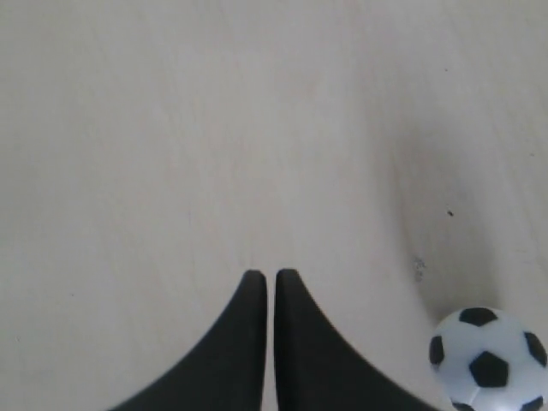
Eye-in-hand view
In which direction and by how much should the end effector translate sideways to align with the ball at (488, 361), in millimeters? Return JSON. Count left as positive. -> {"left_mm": -62}
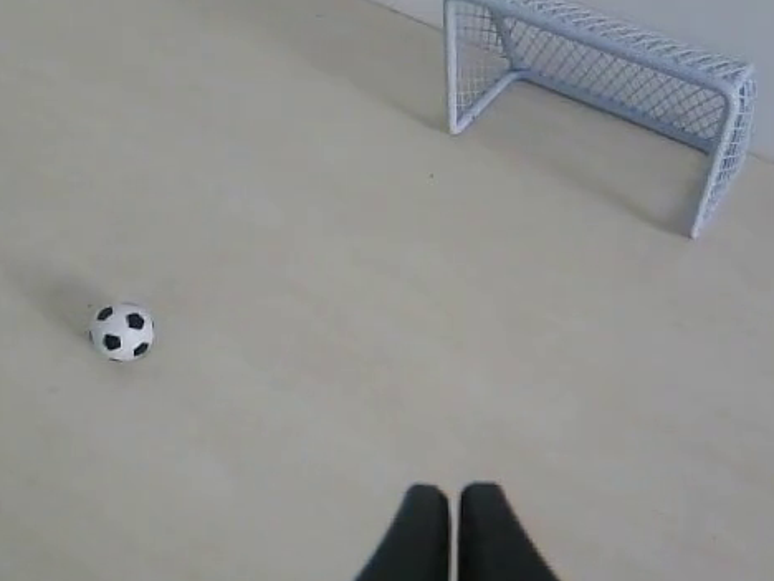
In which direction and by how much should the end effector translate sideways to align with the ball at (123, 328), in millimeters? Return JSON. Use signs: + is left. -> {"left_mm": 194}
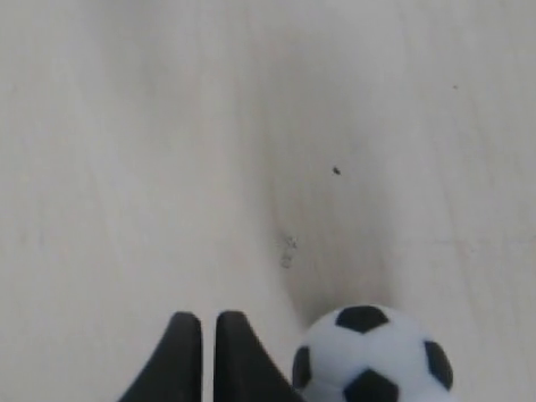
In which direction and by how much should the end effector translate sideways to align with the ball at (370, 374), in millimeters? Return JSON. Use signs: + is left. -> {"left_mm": -31}
